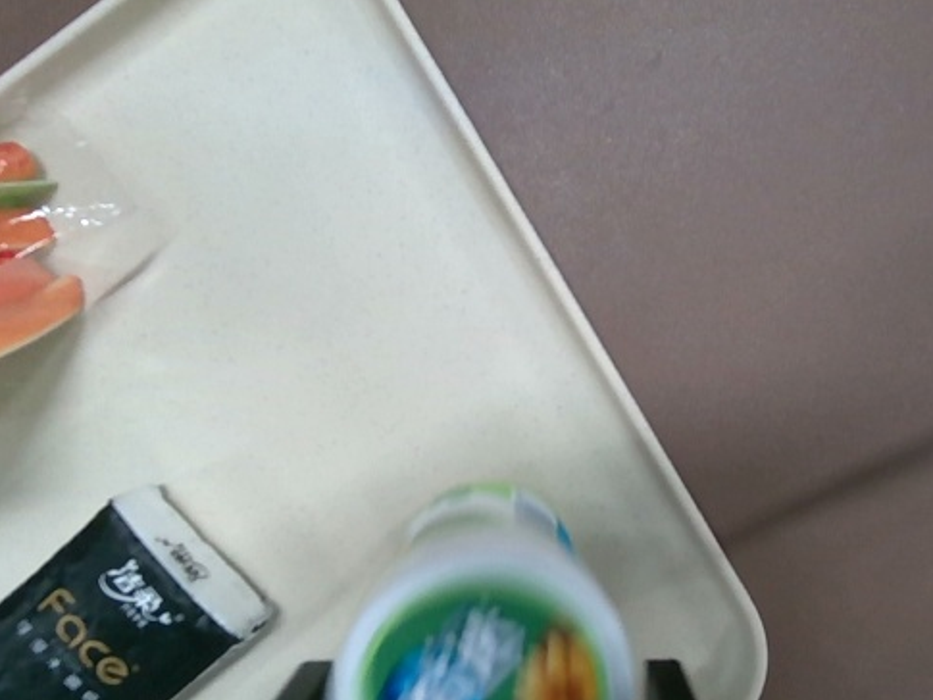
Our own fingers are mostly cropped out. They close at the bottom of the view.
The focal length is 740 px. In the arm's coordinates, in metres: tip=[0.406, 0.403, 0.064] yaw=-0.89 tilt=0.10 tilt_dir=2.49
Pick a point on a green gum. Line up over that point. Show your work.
Green gum: pixel (483, 675)
Where the gripper would land: (496, 684)
Offset right in the picture ~ 0.001 m
Offset up in the picture ~ 0.013 m
Picture right, in the arm's axes = (cos(yaw), sin(yaw)) = (cos(-0.89), sin(-0.89)) = (0.629, -0.777)
Picture up, in the arm's axes = (-sin(yaw), cos(yaw)) = (0.777, 0.629)
Move = offset right * picture right + offset up * picture up = 0.001 * (0.629, -0.777) + 0.013 * (0.777, 0.629) = (0.011, 0.007) m
Goal = tip + move = (0.406, 0.403) + (0.011, 0.007) = (0.417, 0.410) m
Distance to move = sqrt(0.011**2 + 0.007**2) = 0.013 m
Lined up to begin with (within 0.02 m)? 0.013 < 0.02, so yes
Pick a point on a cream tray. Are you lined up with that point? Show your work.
Cream tray: pixel (304, 314)
Where the gripper would land: (496, 684)
Offset right in the picture ~ -0.065 m
Offset up in the picture ~ 0.078 m
Picture right, in the arm's axes = (cos(yaw), sin(yaw)) = (cos(-0.89), sin(-0.89)) = (0.629, -0.777)
Picture up, in the arm's axes = (-sin(yaw), cos(yaw)) = (0.777, 0.629)
Move = offset right * picture right + offset up * picture up = -0.065 * (0.629, -0.777) + 0.078 * (0.777, 0.629) = (0.020, 0.100) m
Goal = tip + move = (0.406, 0.403) + (0.020, 0.100) = (0.426, 0.503) m
Distance to move = sqrt(0.020**2 + 0.100**2) = 0.102 m
Lined up (within 0.02 m)? 0.102 >= 0.02, so no
